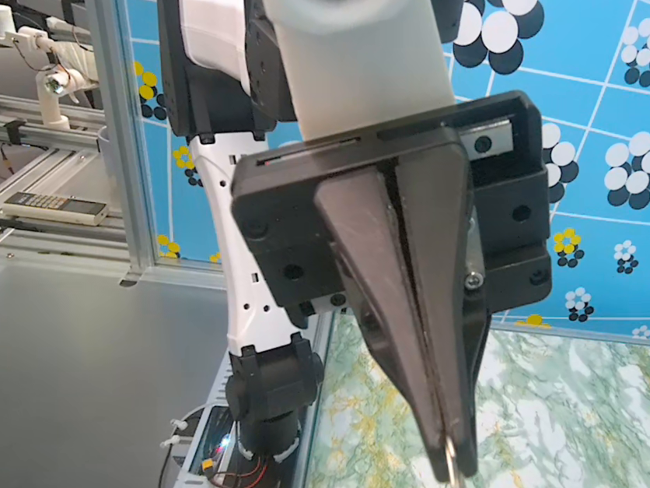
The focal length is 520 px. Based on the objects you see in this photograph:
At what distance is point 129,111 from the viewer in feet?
2.593

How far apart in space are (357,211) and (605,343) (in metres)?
0.791

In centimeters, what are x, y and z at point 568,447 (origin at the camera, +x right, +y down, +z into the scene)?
(32.0, 25.0, 61.7)

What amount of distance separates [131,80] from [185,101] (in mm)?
327

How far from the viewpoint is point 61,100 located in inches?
49.65

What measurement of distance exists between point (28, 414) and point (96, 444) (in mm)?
88

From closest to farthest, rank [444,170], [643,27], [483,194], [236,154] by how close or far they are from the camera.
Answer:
[444,170]
[483,194]
[236,154]
[643,27]

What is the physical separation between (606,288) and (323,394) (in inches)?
20.49

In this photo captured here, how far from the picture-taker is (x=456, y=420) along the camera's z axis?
0.370 feet

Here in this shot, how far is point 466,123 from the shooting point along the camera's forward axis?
0.168 metres

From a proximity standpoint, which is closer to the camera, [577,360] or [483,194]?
[483,194]

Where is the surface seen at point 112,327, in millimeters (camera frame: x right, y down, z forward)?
(-269, 108, 780)

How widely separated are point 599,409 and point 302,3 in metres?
0.727

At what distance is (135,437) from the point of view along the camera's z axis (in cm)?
63.8

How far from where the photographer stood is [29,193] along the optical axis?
1.041 meters

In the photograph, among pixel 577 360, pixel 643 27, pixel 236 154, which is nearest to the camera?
pixel 236 154

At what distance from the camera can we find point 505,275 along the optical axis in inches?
7.07

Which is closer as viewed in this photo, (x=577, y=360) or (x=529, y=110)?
(x=529, y=110)

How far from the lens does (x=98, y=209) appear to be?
1.000m

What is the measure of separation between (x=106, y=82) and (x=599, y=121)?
0.667 m

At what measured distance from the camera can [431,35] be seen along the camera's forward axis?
0.148 meters

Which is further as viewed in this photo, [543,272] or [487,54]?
[487,54]

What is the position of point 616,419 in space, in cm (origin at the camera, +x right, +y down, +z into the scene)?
(41.1, 23.2, 65.1)
